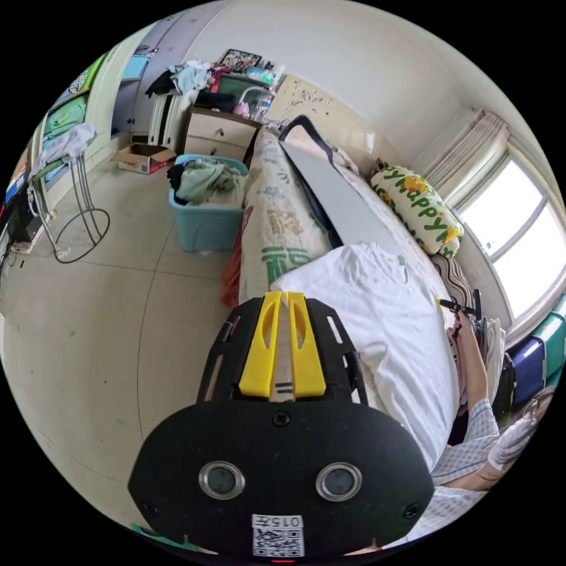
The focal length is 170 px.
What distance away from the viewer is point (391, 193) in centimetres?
132.6

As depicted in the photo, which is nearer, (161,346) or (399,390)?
(399,390)

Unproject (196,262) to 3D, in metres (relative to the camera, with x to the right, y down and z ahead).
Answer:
(-0.427, -0.126, 0.736)

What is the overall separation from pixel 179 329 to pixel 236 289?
32.0 cm

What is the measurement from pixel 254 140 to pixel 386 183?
1.34 meters

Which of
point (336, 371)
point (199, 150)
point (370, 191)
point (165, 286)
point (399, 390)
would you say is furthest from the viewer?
point (370, 191)

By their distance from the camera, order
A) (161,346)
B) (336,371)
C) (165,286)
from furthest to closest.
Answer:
(165,286)
(161,346)
(336,371)

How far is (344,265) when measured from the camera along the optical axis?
30.8 centimetres

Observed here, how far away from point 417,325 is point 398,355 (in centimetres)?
17.2

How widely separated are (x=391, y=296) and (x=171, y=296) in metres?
0.78

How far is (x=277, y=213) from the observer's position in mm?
363

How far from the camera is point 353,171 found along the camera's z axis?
1.39 meters

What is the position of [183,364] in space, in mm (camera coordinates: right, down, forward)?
(-371, 278, 502)

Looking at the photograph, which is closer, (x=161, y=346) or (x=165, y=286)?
(x=161, y=346)

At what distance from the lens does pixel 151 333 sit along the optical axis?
499 millimetres

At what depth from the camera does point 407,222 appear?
1280 mm

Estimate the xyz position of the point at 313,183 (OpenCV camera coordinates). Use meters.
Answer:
(0.107, -0.382, 0.529)

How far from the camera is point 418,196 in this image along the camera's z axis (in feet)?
3.71

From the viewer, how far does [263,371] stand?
0.07 meters

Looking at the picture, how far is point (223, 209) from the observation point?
571mm

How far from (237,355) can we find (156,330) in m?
0.66

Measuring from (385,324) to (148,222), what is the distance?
3.762 feet
